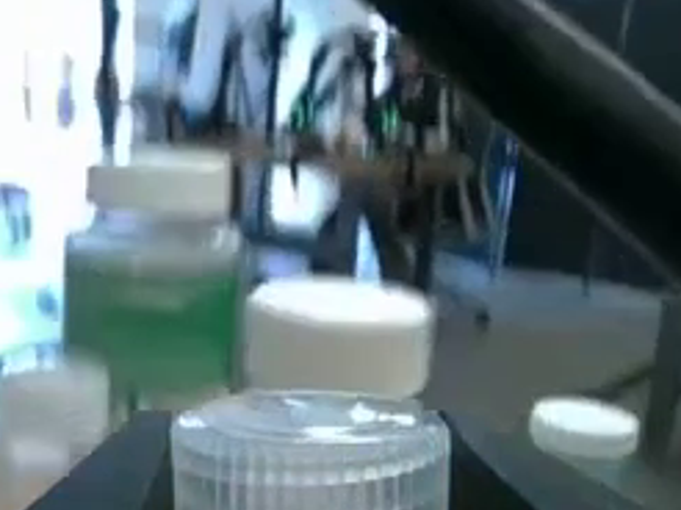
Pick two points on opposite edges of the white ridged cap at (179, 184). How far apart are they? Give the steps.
Actual size: about 4.9 cm
Endpoints: (87, 184), (231, 184)
Size in the image = 231 - 87 = 144 px
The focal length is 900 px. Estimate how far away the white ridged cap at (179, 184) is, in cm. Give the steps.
Depth = focal length * actual size / size in the image = 900 * 4.9 / 144 = 30.6 cm
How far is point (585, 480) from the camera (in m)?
0.09
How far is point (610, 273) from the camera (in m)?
4.52
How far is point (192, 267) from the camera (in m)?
0.30
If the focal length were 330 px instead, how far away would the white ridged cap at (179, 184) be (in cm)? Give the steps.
Depth = focal length * actual size / size in the image = 330 * 4.9 / 144 = 11.2 cm
